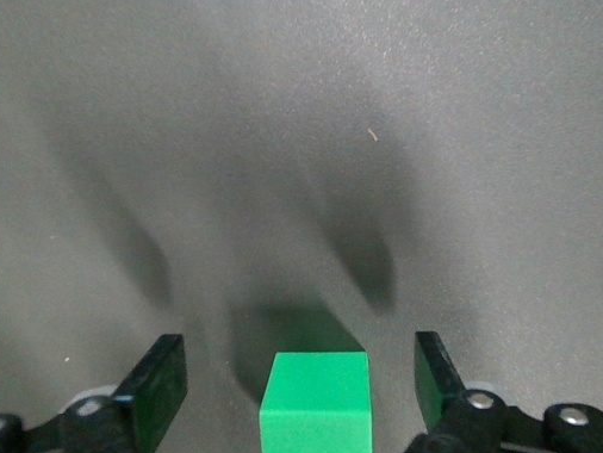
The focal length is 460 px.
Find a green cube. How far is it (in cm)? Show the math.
Position in the image: (317, 401)
Edge pixels: (260, 413), (371, 413)
Size in pixels = 371 - 260 = 111 px
True size ~ 3.4 cm
Distance = focal length * true size / size in pixels = 460 * 3.4 / 111 = 14.1 cm
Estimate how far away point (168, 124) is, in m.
0.158
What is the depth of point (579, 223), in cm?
16.0
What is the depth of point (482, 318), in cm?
16.7
